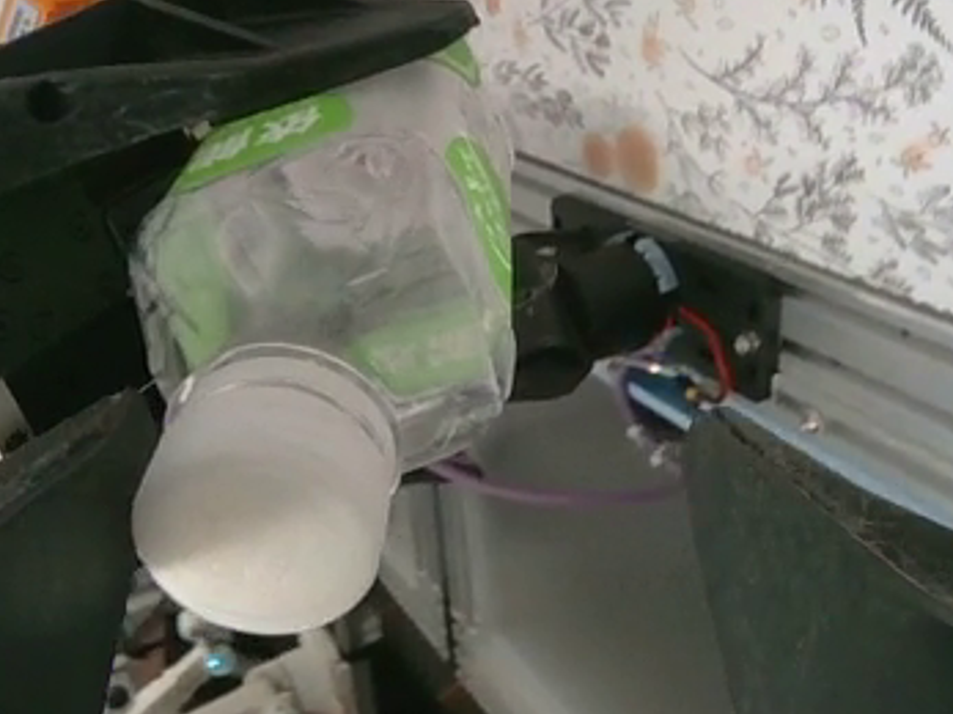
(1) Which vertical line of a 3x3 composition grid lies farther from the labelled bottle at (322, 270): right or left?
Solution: Right.
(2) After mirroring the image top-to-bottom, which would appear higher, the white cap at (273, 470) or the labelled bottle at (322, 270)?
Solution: The white cap.
